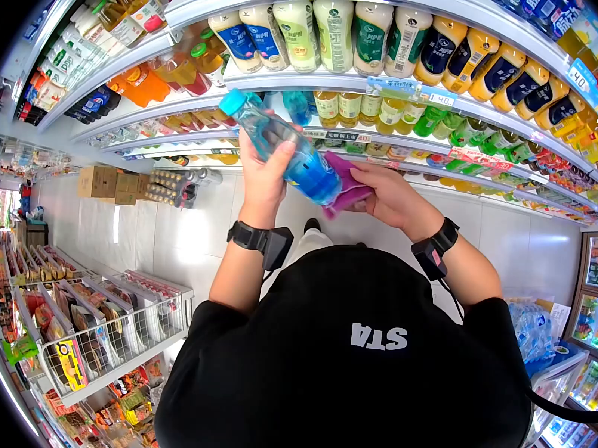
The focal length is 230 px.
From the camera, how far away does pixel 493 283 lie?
26.8 centimetres

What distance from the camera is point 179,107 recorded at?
593mm

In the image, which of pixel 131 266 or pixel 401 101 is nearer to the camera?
pixel 401 101

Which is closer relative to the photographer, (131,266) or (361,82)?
(361,82)

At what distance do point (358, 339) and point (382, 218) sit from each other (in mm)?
216

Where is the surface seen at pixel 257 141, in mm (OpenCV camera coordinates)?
(-53, -102, 271)

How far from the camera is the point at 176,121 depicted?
69.3 cm

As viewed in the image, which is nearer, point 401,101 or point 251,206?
point 251,206

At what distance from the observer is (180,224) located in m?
1.57

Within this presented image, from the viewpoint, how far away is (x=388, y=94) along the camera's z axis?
0.40 m

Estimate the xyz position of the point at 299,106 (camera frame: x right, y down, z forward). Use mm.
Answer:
(-5, -327, 580)

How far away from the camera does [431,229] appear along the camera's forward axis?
30.2 cm

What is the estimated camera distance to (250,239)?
0.34 m

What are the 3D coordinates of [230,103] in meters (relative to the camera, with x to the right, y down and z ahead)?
(-0.078, -0.133, 0.222)

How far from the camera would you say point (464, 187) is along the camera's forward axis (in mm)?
1041

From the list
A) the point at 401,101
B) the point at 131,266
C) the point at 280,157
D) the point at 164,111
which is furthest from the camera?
the point at 131,266

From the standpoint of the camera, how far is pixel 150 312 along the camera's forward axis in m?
1.10

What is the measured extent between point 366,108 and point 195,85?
45.9 centimetres

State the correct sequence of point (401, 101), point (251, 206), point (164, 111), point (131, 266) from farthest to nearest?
point (131, 266) > point (164, 111) > point (401, 101) > point (251, 206)

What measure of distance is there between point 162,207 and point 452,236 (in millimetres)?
1851

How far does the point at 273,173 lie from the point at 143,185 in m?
1.53

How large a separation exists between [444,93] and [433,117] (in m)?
0.14

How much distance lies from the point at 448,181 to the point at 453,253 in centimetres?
100.0
